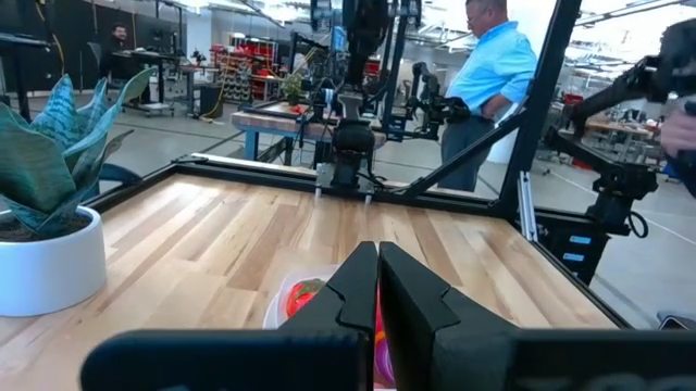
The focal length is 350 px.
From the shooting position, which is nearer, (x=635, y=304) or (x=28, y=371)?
(x=28, y=371)

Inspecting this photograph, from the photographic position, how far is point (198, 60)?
4.763m

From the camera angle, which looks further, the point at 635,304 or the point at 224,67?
the point at 224,67

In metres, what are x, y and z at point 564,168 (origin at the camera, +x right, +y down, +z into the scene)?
(2.953, -0.426, 4.817)

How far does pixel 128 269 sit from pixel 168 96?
5398 mm

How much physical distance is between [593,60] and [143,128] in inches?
218.57

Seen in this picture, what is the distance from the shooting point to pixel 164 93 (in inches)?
194.90

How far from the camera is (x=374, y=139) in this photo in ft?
2.419

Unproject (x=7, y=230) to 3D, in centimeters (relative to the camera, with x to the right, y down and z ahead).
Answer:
(-31.6, 2.9, 32.1)

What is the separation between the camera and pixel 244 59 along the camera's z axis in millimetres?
4662

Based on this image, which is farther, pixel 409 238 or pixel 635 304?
pixel 635 304

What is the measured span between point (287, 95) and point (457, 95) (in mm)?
1053

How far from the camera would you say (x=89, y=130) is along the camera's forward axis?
1.097ft

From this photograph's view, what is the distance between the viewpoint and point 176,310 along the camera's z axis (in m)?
0.363

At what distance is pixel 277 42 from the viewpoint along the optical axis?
4495mm

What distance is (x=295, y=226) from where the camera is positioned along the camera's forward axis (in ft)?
1.958

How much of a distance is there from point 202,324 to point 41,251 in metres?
0.154

